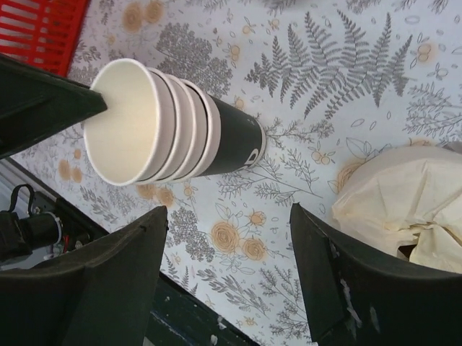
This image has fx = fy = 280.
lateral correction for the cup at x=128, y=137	left 79 millimetres
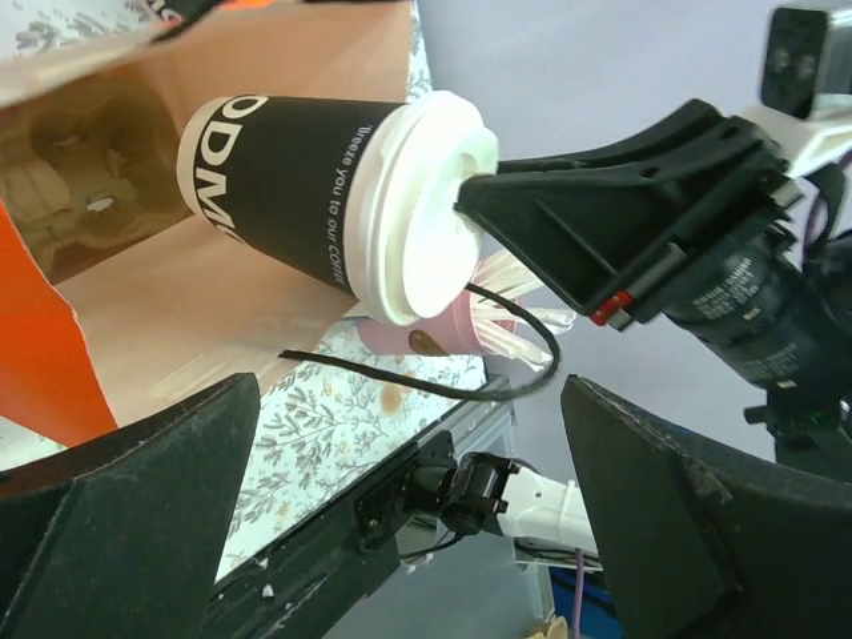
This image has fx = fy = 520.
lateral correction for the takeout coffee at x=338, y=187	left 25 millimetres
